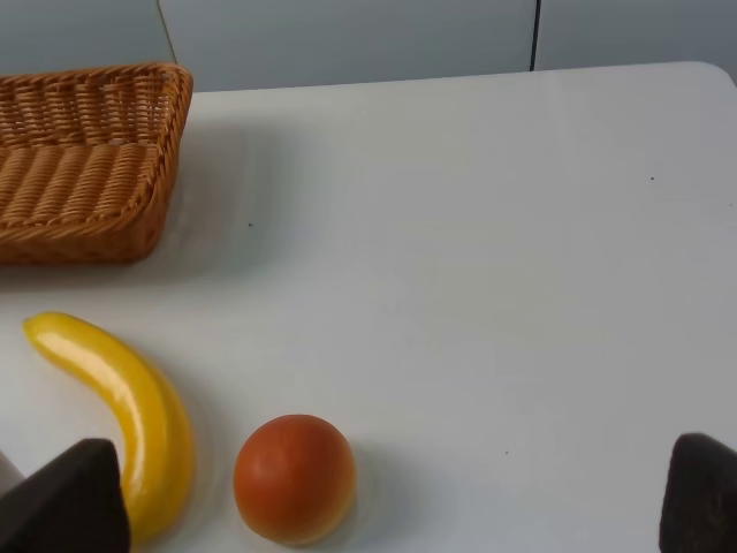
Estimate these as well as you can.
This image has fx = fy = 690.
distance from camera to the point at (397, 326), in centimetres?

Approximately 46.1 cm.

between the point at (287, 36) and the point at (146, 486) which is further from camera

the point at (287, 36)

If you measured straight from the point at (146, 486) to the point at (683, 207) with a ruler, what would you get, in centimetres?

It's about 41.0 cm.

